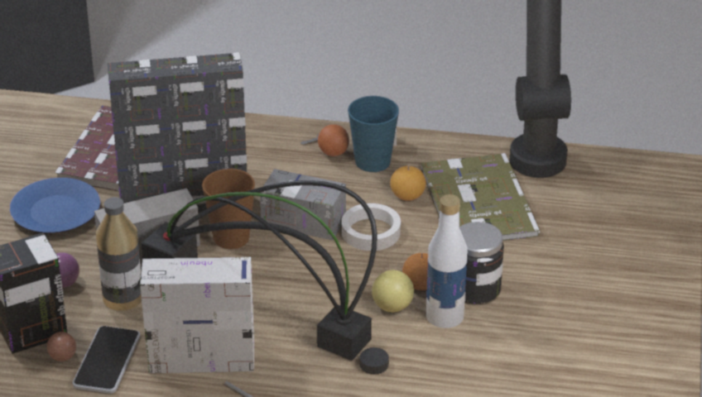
sensor-to-box at x=198, y=314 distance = 2.72 m.
the box at x=198, y=314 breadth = 0.16 m.
range the box at x=198, y=314 to the cup at x=228, y=212 = 0.30 m.
